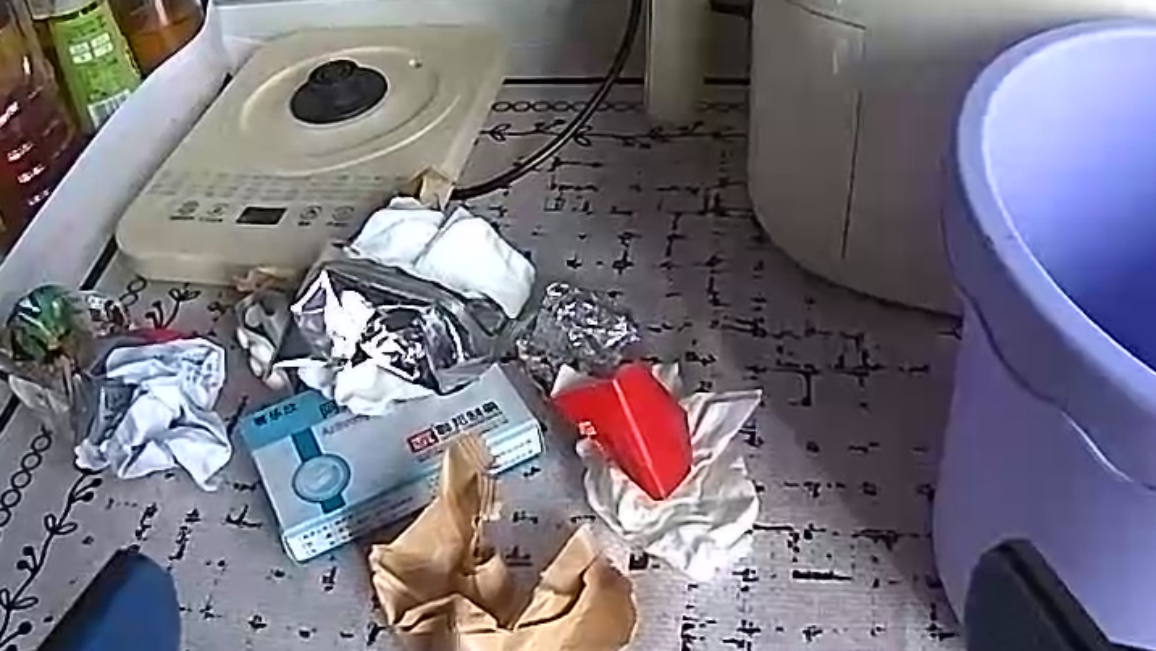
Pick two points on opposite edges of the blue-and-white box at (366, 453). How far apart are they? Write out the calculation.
Physical size ≈ 10.4 cm
Endpoints: (265, 492), (520, 396)
Size in the image = √((520 − 265)² + (492 − 396)²) = 272 px
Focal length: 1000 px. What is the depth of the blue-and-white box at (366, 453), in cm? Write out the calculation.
Depth = focal length × physical size ÷ size in the image = 1000 × 10.4 ÷ 272 = 38.2 cm
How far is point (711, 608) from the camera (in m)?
0.324
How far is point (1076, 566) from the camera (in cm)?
21.9
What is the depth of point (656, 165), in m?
0.522
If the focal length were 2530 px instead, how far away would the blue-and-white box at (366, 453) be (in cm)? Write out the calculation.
Depth = focal length × physical size ÷ size in the image = 2530 × 10.4 ÷ 272 = 96.7 cm
